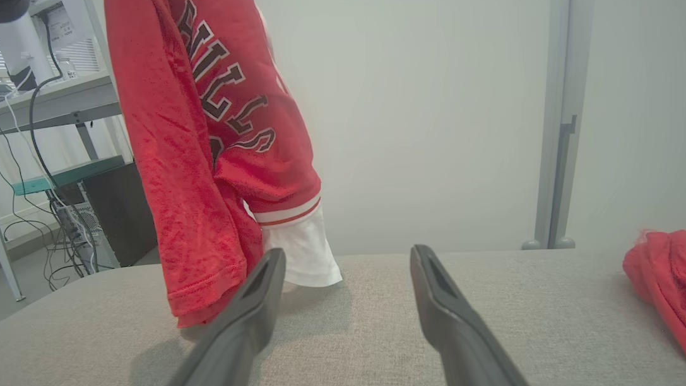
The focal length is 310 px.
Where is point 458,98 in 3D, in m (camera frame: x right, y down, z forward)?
(0.228, -0.186, 0.638)

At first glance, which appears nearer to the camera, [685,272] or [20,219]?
[685,272]

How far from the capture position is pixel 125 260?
1440mm

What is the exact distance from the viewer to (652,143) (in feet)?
1.888

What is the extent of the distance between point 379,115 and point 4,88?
1298 mm

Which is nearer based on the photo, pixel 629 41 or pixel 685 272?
pixel 685 272

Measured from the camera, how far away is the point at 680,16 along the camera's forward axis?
1.695 feet

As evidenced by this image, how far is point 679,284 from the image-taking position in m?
0.238

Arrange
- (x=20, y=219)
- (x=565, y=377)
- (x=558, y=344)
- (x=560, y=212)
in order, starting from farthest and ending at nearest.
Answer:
(x=20, y=219) → (x=560, y=212) → (x=558, y=344) → (x=565, y=377)

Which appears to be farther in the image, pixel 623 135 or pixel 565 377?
pixel 623 135

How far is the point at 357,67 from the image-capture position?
665 millimetres

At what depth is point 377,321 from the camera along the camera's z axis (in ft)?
0.979

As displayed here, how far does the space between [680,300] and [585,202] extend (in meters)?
0.469

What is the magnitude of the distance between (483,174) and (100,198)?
150.5 centimetres

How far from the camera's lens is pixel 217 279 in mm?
267

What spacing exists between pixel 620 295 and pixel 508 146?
40.4cm

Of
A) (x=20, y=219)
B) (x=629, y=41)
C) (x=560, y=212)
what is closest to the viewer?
(x=629, y=41)

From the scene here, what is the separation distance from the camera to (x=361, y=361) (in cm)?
25.3

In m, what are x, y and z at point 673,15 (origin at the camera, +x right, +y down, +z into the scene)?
(0.552, -0.299, 0.518)

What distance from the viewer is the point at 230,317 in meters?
0.076

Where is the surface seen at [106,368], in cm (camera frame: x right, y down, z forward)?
(-23.7, 17.5, 28.9)

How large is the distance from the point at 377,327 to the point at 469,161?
0.484 m

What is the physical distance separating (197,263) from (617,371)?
0.342 metres
